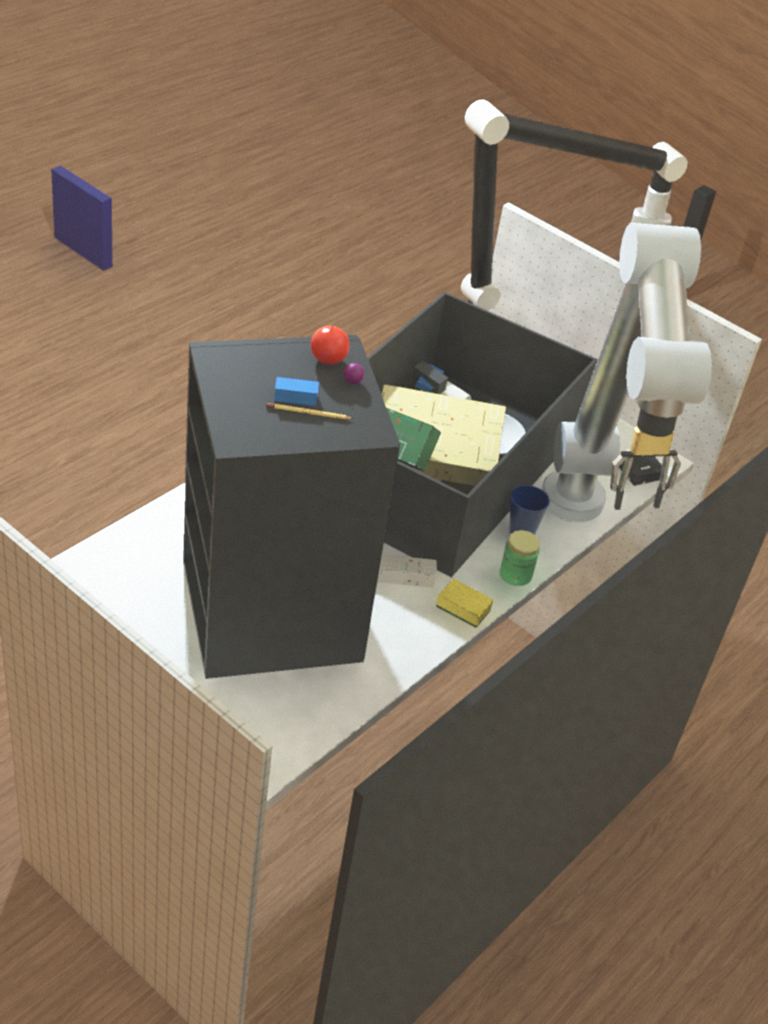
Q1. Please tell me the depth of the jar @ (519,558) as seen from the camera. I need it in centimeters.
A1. Approx. 278 cm.

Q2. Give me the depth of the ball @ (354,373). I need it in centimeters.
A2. Approx. 236 cm.

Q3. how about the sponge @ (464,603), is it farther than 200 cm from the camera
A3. Yes.

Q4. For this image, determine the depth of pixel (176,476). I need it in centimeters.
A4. Approx. 435 cm.

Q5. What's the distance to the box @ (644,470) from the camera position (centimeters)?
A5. Approx. 312 cm.

